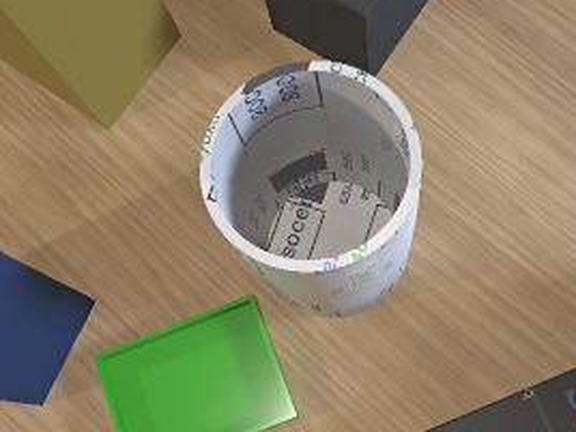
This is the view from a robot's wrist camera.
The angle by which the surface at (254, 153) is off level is 89°.
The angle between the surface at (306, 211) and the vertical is 90°.
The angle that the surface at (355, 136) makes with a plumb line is 1°.
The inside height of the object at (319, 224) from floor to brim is 10.4 cm.
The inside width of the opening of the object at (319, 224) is 6.5 cm.
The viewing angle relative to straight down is 18°.
